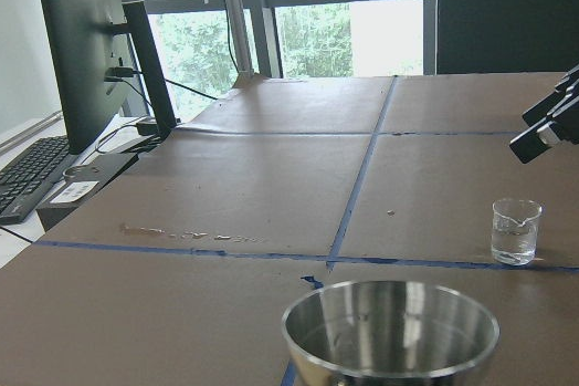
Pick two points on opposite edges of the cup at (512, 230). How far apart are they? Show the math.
Actual span ≈ 4.6 cm
Endpoints: (492, 230), (537, 232)
Span in pixels = √((537 - 492)² + (232 - 230)²) = 45 px
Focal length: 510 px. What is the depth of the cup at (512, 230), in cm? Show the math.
Distance from the camera = focal length · actual span / span in pixels = 510 · 4.6 / 45 = 52.1 cm
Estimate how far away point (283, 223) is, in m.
0.668
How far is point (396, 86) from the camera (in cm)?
118.2
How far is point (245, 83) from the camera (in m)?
1.278
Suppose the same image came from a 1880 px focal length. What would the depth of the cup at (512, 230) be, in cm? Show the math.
Distance from the camera = focal length · actual span / span in pixels = 1880 · 4.6 / 45 = 192.2 cm
